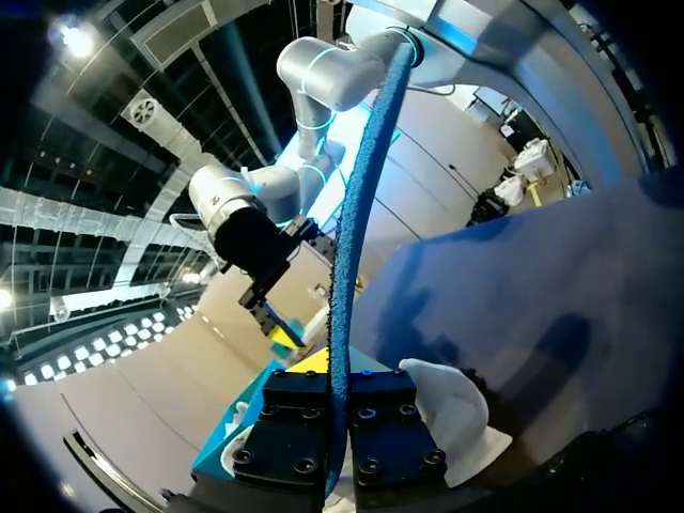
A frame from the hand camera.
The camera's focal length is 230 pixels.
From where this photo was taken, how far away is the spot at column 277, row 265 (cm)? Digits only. 26.6
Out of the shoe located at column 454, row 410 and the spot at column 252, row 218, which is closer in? shoe located at column 454, row 410
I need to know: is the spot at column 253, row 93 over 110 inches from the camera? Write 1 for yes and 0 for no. 1
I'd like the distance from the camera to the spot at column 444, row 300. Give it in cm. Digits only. 38.5
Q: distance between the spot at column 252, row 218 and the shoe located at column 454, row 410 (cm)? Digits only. 24.4
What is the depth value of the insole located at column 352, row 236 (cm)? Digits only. 6.7
